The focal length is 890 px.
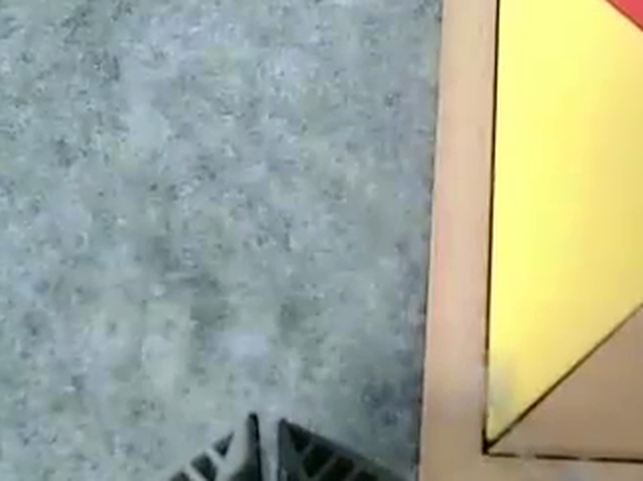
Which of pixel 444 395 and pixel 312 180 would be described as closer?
pixel 444 395

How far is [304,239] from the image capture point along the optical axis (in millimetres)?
166

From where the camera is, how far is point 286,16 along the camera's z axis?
0.18m

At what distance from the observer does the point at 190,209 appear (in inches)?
6.78

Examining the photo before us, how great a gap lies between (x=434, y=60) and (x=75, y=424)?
0.10 meters

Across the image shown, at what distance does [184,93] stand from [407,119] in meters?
0.04

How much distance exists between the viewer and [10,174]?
0.18 meters

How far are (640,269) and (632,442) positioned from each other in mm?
28

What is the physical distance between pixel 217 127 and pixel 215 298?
3.5 cm

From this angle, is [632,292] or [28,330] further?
[28,330]

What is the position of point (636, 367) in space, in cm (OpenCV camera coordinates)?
(5.0, 2.0, 13.9)

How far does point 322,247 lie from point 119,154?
0.05 m

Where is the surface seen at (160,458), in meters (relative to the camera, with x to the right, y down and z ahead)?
(-0.028, 0.039, 0.156)

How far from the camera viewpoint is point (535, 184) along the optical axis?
0.15 meters

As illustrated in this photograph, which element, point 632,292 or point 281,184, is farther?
point 281,184

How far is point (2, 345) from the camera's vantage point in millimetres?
169

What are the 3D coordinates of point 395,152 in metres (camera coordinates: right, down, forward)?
(0.014, -0.017, 0.170)

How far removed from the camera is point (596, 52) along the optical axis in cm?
15.8

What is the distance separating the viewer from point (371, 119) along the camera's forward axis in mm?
173

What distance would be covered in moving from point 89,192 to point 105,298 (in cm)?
2.2

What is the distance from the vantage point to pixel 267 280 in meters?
0.17
